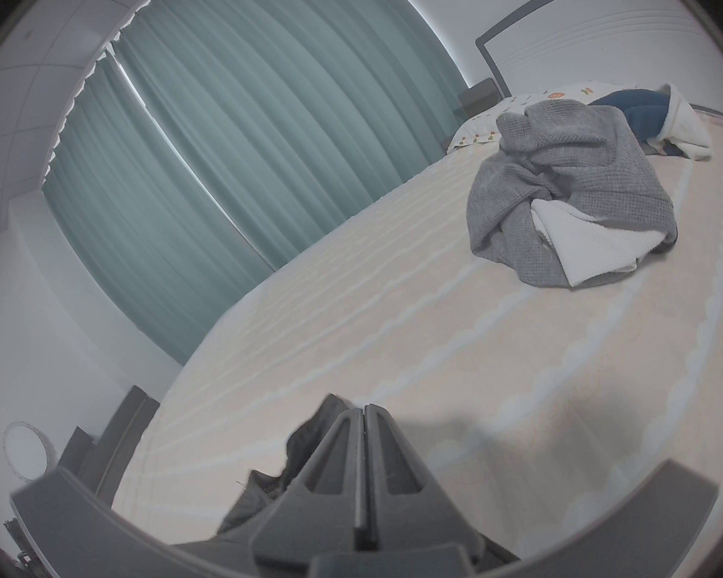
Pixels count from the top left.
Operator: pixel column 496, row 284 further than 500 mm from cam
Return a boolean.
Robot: false
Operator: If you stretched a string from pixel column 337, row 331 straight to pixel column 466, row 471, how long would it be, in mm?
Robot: 243
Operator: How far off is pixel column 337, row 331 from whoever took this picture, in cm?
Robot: 31.9
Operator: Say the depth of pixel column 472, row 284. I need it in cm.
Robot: 22.7
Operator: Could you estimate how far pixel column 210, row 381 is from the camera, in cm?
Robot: 49.2
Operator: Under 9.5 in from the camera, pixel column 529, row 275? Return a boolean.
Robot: true
